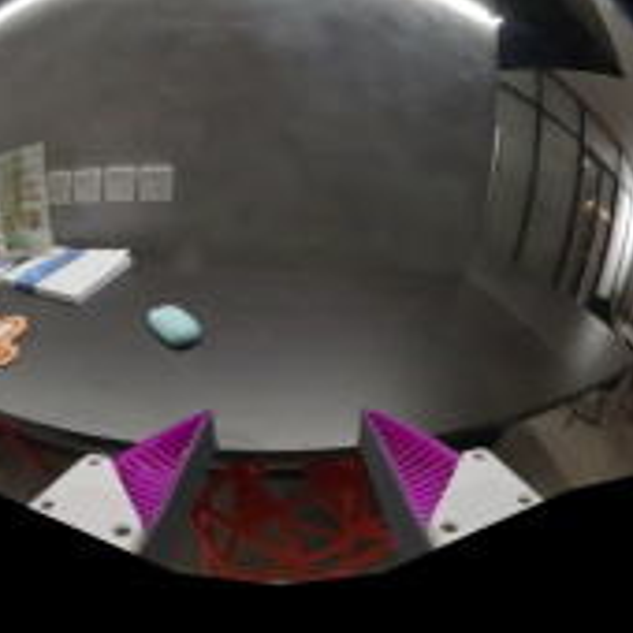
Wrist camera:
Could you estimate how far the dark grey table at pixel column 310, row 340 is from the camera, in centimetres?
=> 54.4 cm, roughly.
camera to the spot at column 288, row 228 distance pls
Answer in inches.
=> The depth is 32.9 in.
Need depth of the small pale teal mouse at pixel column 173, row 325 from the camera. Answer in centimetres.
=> 46.7 cm, roughly.
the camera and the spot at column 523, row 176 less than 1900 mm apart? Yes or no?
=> no
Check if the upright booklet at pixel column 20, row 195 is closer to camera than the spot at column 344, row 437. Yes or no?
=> no
